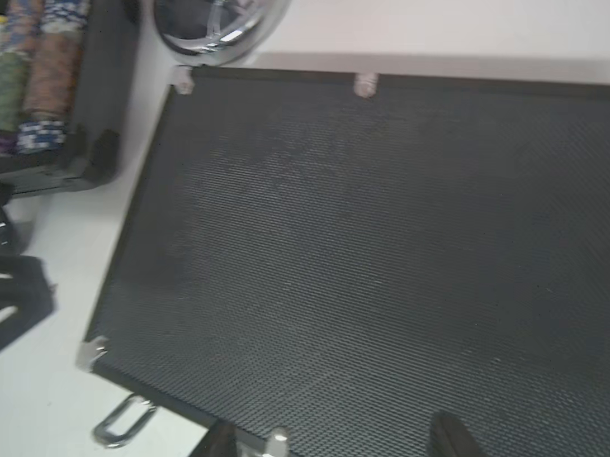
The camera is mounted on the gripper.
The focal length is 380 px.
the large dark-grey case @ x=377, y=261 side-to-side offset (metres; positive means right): +0.04
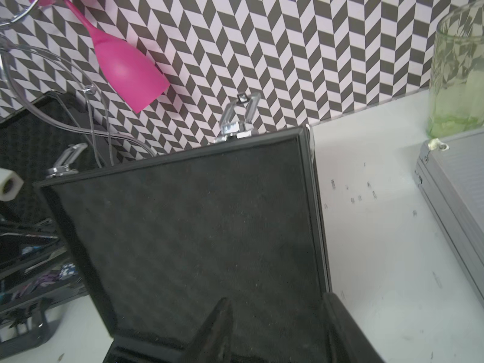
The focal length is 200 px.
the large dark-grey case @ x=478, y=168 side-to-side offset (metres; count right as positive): +0.21
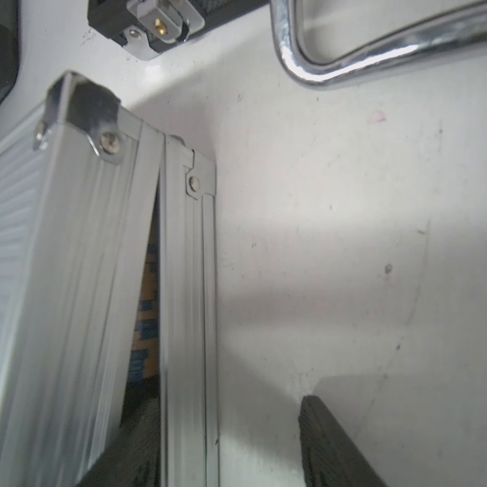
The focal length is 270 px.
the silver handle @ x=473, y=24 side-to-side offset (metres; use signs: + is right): +0.06
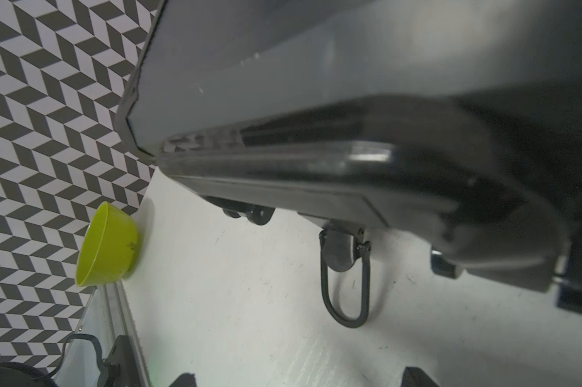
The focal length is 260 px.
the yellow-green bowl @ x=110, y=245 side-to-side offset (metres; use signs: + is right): -0.22
